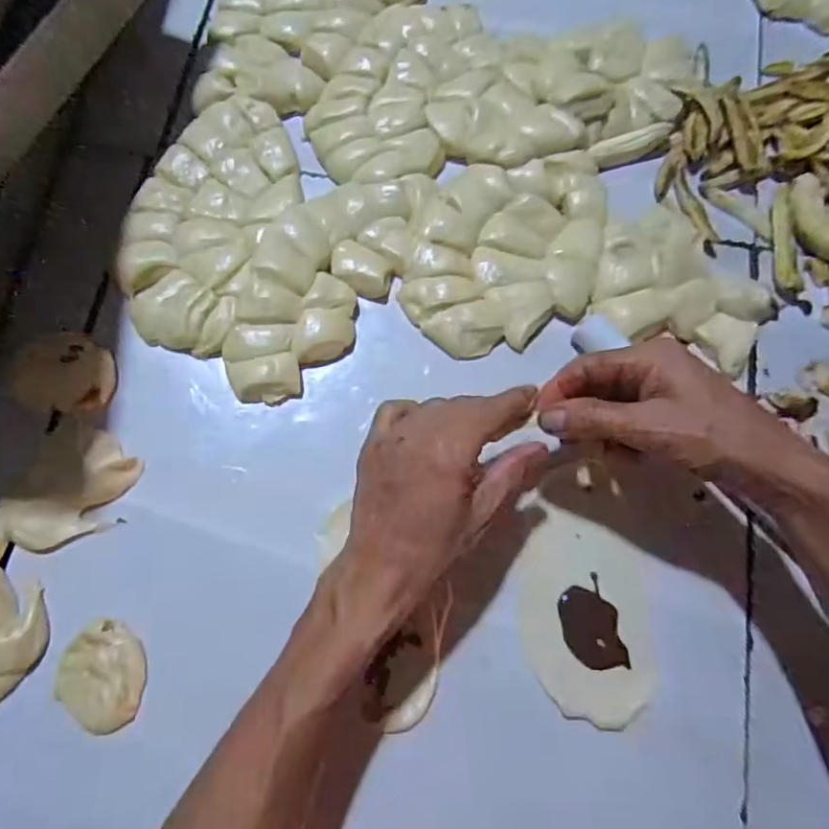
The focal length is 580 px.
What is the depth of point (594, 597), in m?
0.390
